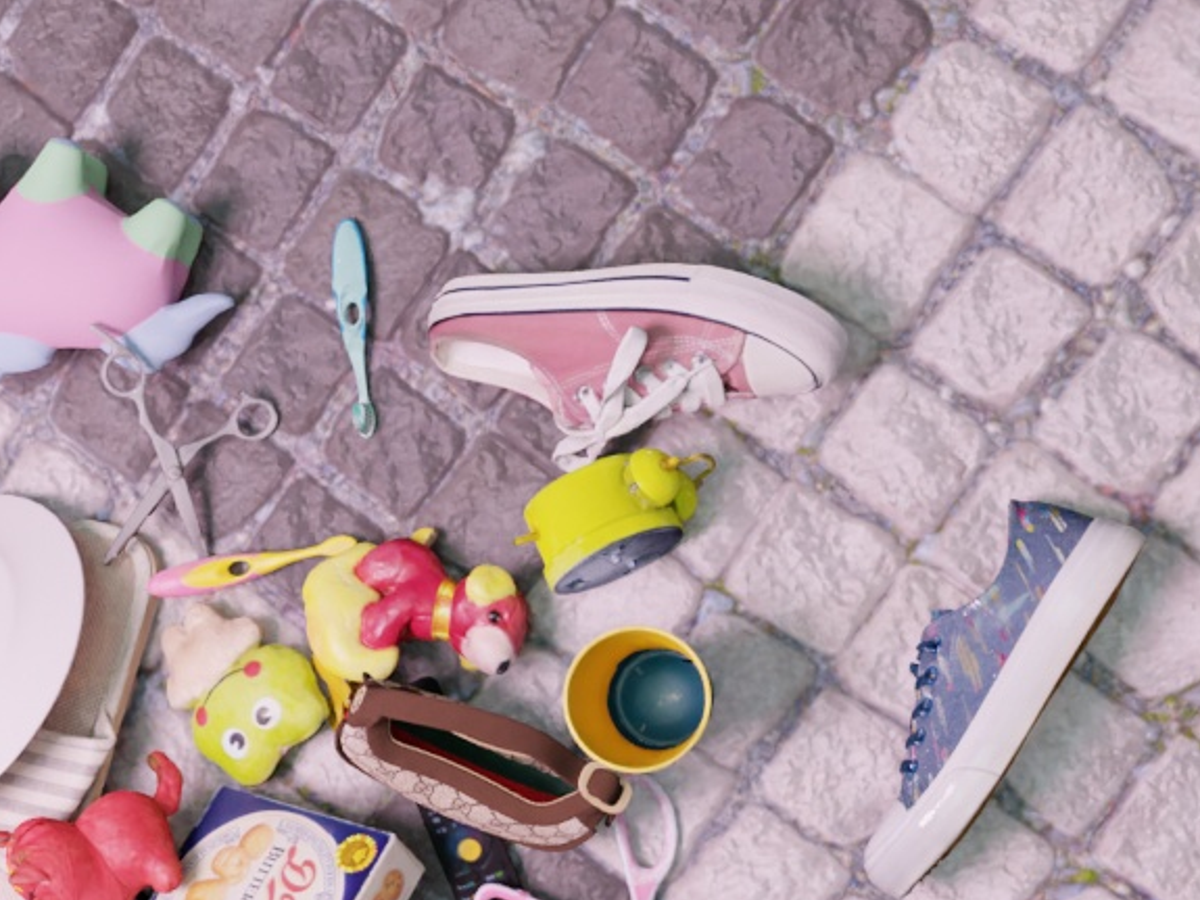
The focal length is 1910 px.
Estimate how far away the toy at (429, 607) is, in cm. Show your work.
Opposite edges: (305, 615), (526, 602)
Physical span across the view ≈ 13.1 cm
Apparent span = √((526 − 305)² + (615 − 602)²) = 221 px
Depth = focal length × physical span ÷ apparent span = 1910 × 13.1 ÷ 221 = 113.2 cm
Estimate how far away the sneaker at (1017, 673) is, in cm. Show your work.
Opposite edges: (1100, 516), (871, 884)
Physical span across the view ≈ 23.5 cm
Apparent span = √((1100 − 871)² + (884 − 516)²) = 433 px
Depth = focal length × physical span ÷ apparent span = 1910 × 23.5 ÷ 433 = 103.7 cm
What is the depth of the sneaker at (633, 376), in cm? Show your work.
Opposite edges: (435, 363), (846, 339)
Physical span across the view ≈ 23.3 cm
Apparent span = √((846 − 435)² + (363 − 339)²) = 412 px
Depth = focal length × physical span ÷ apparent span = 1910 × 23.3 ÷ 412 = 108.0 cm
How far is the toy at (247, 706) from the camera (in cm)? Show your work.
Opposite edges: (181, 605), (302, 744)
Physical span across the view ≈ 11.3 cm
Apparent span = √((302 − 181)² + (744 − 605)²) = 184 px
Depth = focal length × physical span ÷ apparent span = 1910 × 11.3 ÷ 184 = 117.3 cm
